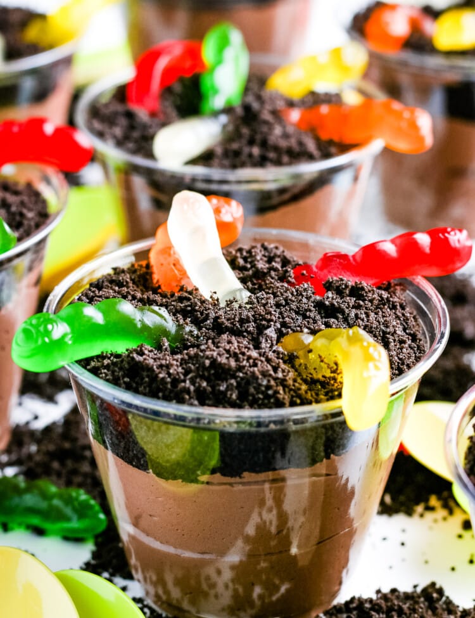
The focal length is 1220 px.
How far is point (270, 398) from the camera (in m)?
0.26
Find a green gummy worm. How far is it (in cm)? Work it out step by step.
Pixel: (90, 333)
Opposite edges: (11, 347), (183, 328)
Apparent span = √((183 - 11)² + (347 - 328)²) = 173 px
Real span ≈ 3.7 cm
Depth = focal length × real span / apparent span = 1220 × 3.7 / 173 = 26.1 cm
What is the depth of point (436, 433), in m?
0.34
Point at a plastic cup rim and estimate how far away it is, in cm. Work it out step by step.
Pixel: (240, 414)
Opposite edges: (44, 310), (443, 348)
Apparent span = √((443 - 44)² + (348 - 310)²) = 401 px
Real span ≈ 8.7 cm
Depth = focal length × real span / apparent span = 1220 × 8.7 / 401 = 26.5 cm
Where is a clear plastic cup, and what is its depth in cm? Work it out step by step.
Pixel: (251, 186)
Opposite edges: (96, 156), (362, 199)
Apparent span = √((362 - 96)² + (199 - 156)²) = 269 px
Real span ≈ 8.5 cm
Depth = focal length × real span / apparent span = 1220 × 8.5 / 269 = 38.6 cm
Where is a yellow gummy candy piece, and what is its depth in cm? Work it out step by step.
Pixel: (353, 368)
Opposite edges: (301, 333), (385, 412)
Apparent span = √((385 - 301)² + (412 - 333)²) = 115 px
Real span ≈ 2.4 cm
Depth = focal length × real span / apparent span = 1220 × 2.4 / 115 = 25.5 cm
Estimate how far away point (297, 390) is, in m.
0.26
